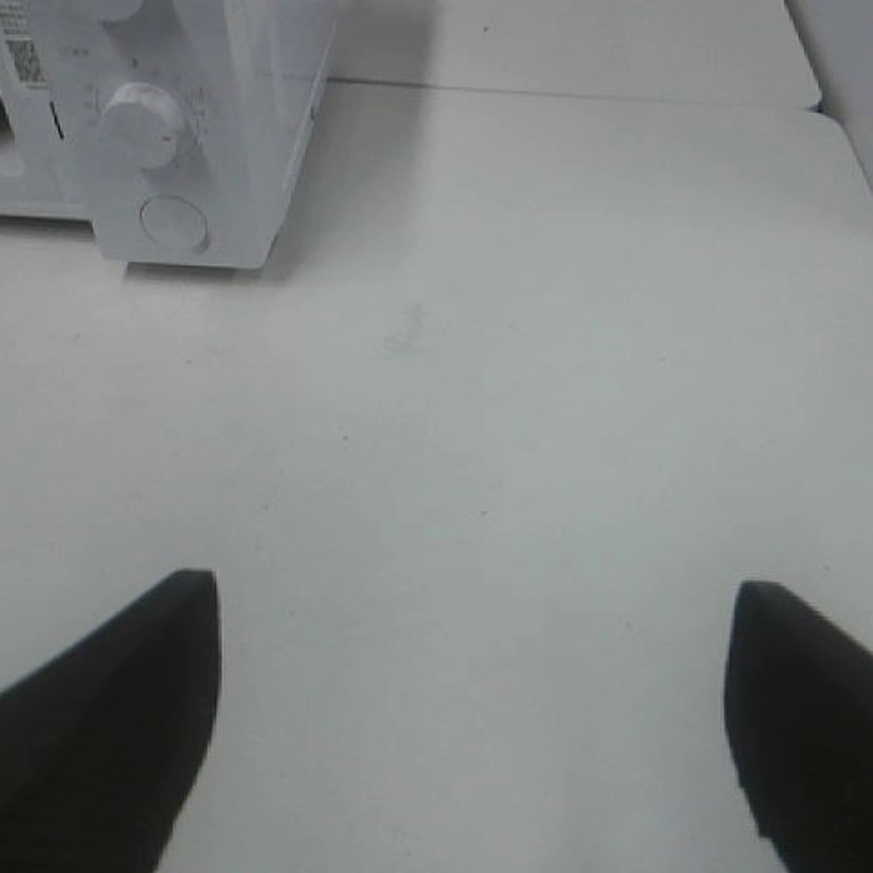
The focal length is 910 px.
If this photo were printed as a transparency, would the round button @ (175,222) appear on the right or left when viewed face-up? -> Left
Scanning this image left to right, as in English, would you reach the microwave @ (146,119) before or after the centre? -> Before
